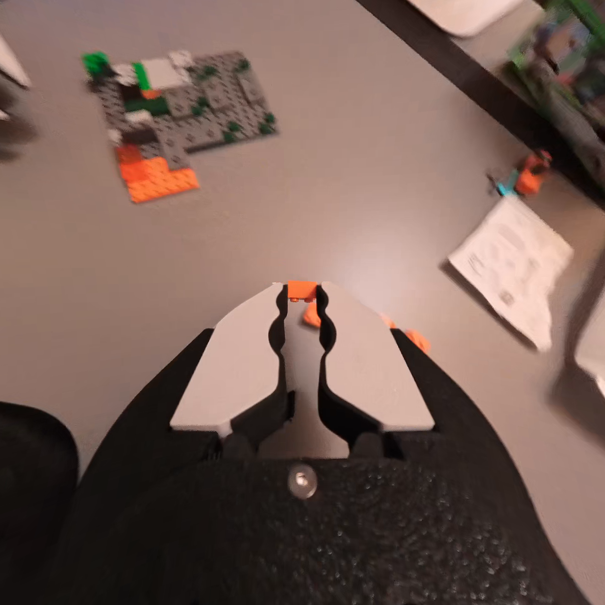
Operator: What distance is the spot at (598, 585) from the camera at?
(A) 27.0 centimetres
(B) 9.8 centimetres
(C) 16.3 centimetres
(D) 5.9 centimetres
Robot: (C) 16.3 centimetres
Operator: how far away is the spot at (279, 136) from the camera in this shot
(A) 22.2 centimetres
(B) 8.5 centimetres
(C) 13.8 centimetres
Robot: (A) 22.2 centimetres
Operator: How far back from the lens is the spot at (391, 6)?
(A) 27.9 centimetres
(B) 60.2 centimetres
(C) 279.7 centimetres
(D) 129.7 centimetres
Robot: (A) 27.9 centimetres
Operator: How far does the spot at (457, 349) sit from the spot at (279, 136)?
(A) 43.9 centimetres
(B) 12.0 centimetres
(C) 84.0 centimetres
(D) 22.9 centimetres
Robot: (D) 22.9 centimetres
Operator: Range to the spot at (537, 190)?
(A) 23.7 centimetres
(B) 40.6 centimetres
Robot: (A) 23.7 centimetres
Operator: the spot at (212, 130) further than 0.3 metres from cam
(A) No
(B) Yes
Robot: (A) No
